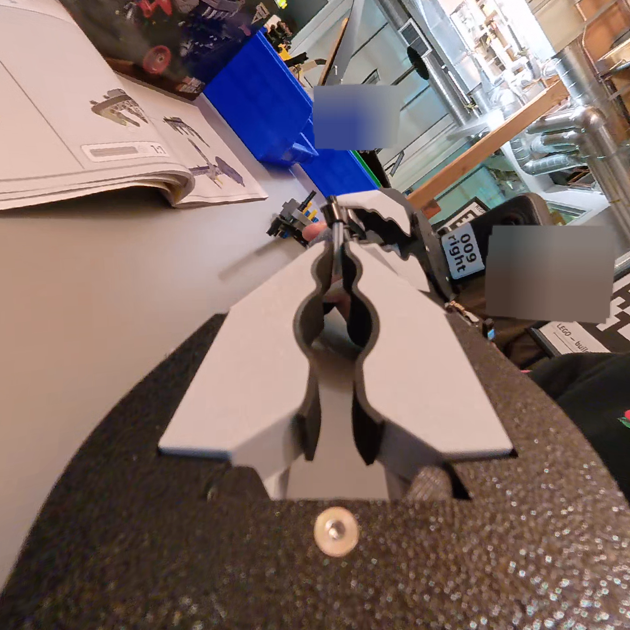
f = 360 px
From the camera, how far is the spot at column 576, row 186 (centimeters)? around 411.3 cm
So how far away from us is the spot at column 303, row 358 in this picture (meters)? around 0.084 m
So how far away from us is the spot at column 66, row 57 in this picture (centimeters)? around 18.6 cm
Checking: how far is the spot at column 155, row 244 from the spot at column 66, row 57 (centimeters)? around 10.4 cm
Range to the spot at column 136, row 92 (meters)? around 0.298 m
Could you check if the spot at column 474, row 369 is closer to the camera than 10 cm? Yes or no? yes
